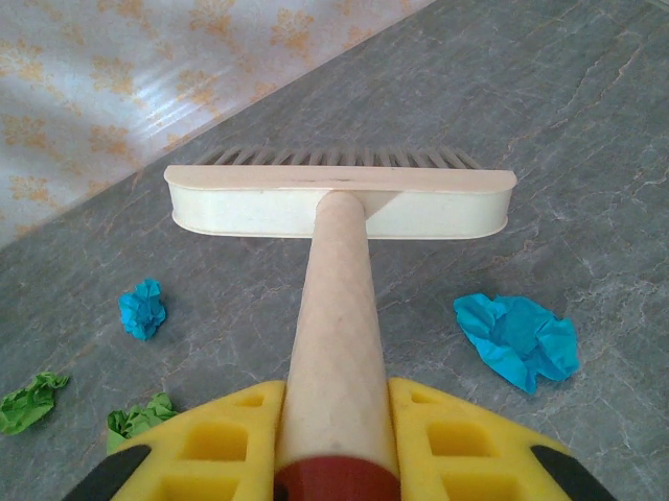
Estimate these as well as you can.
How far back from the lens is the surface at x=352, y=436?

6.9 centimeters

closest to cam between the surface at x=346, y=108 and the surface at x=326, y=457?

the surface at x=326, y=457

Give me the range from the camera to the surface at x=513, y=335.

24.0 centimeters

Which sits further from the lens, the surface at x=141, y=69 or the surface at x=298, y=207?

the surface at x=141, y=69

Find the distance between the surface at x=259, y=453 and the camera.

6.6 centimeters

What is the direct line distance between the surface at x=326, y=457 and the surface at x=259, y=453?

1.1 centimeters

